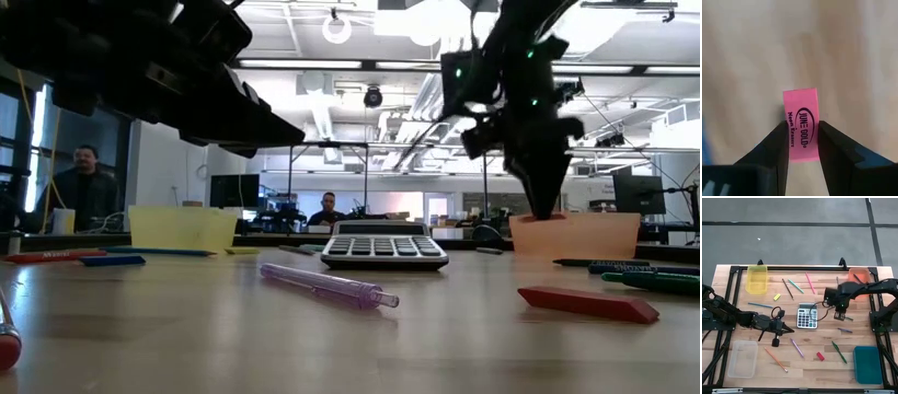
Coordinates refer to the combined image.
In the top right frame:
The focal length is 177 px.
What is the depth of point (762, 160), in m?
0.06
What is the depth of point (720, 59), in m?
0.14
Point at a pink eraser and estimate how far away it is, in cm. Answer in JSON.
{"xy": [800, 117], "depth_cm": 9.6}
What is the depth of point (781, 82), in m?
0.15
